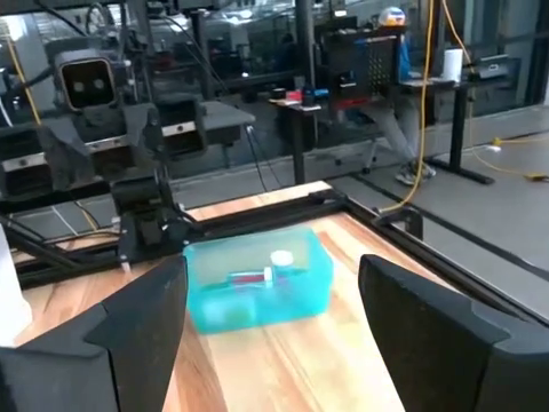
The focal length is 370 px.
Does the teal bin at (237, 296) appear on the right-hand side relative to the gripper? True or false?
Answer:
false
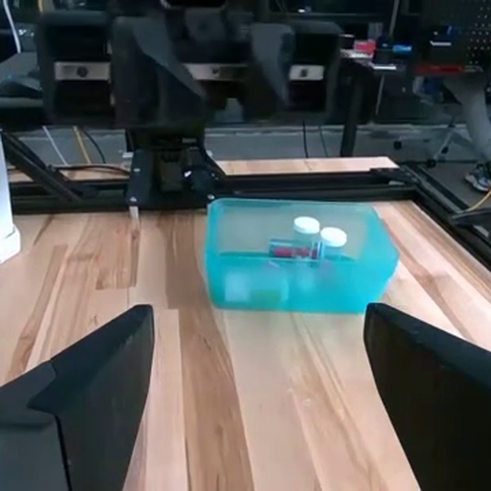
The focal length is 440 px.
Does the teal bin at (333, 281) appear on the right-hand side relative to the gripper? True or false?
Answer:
true
